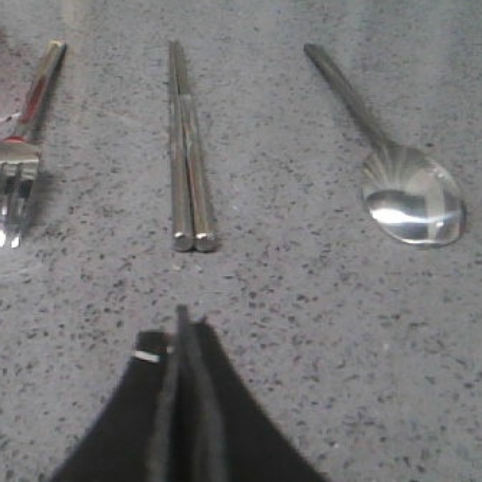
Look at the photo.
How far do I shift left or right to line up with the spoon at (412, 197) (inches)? Close to 3.5 in right.
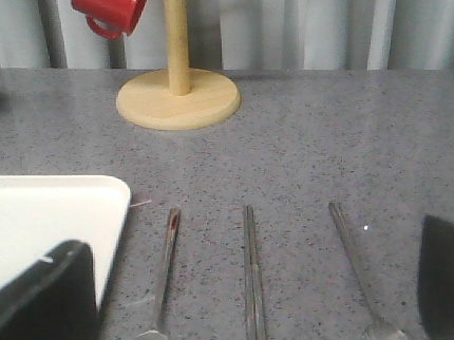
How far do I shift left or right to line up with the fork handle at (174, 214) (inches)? Close to 2.8 in left.
